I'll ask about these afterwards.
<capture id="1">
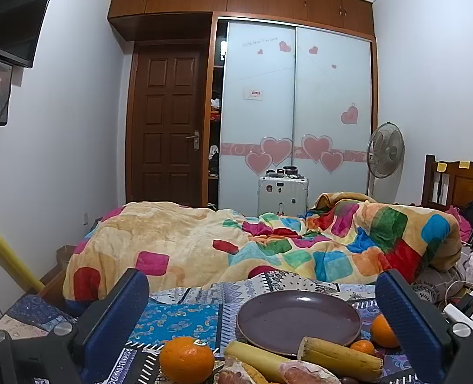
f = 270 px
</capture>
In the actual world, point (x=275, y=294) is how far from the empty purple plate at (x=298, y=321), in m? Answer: ~0.08 m
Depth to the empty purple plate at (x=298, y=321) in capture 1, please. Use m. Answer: 0.40 m from the camera.
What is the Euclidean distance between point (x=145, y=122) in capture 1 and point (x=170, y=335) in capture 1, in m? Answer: Close to 2.71 m.
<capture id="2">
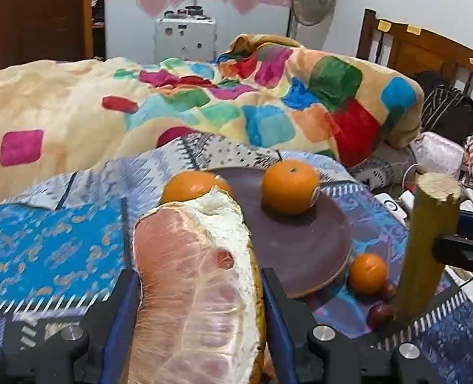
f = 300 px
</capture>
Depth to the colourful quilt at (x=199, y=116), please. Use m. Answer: It's roughly 0.62 m from the lens.
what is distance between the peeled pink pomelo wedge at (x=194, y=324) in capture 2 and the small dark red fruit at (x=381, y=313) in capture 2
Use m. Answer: That's roughly 0.20 m.
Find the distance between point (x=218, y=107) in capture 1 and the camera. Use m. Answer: It's roughly 2.28 m from the lens.
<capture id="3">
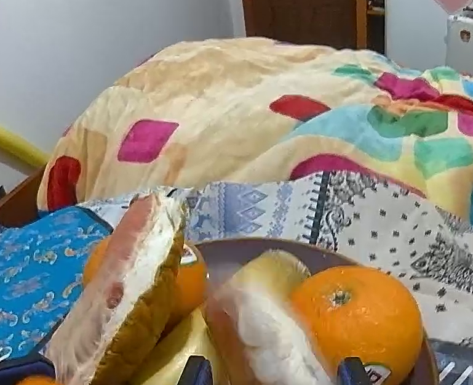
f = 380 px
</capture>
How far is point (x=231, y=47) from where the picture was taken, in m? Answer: Roughly 0.83 m.
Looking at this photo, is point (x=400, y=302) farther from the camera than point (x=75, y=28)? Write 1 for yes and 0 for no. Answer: 0
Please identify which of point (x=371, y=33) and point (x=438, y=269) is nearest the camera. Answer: Point (x=438, y=269), by the look of it.
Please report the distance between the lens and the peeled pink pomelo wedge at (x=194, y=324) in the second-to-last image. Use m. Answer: 0.09 m or so.
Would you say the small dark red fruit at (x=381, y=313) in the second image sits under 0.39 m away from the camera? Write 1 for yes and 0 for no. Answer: 1
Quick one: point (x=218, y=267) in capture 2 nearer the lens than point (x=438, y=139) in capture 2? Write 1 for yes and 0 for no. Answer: 1
